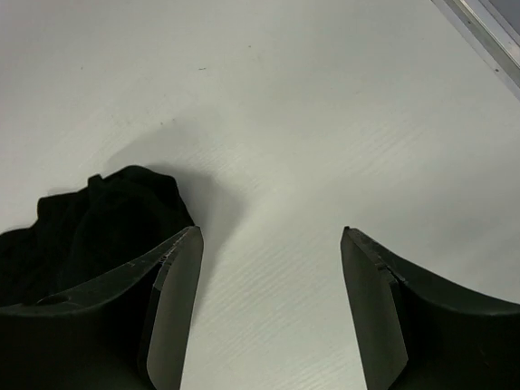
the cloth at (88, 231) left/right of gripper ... left
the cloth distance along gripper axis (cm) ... 5.6
